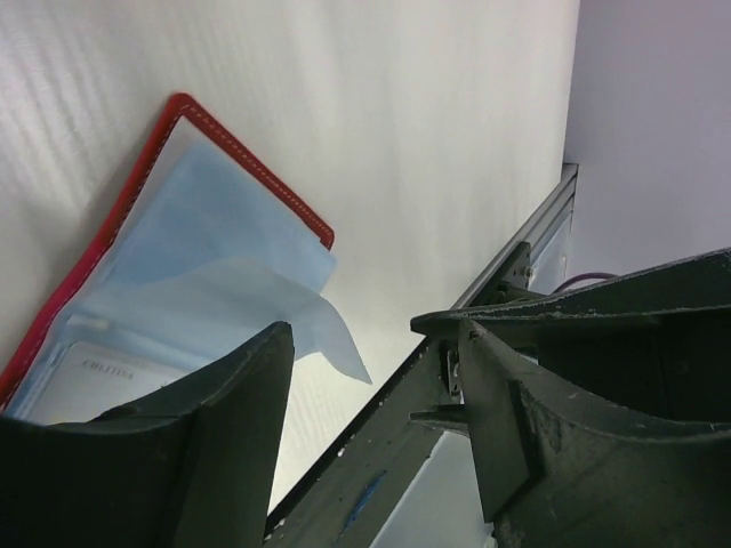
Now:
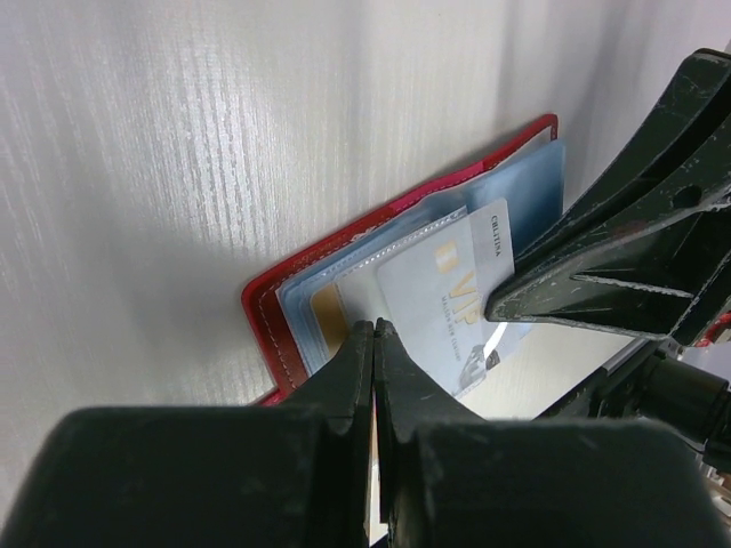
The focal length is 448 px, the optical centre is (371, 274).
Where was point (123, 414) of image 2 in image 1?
on the gripper
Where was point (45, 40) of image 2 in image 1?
out of view
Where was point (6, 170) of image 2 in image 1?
out of view
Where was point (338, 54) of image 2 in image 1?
out of view
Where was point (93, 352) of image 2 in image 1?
out of view
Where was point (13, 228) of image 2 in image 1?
out of view
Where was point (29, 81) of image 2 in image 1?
out of view
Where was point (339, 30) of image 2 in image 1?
out of view
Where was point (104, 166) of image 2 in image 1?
out of view
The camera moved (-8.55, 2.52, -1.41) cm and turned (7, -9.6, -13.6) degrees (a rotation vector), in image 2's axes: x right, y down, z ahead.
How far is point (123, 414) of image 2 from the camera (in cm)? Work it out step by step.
Match in image 1: it moves with the camera, so can't triangulate
Depth by eye ~ 3.4 cm
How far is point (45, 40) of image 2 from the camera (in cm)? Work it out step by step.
Match in image 1: out of view, so can't triangulate
Depth by eye ~ 8.2 cm
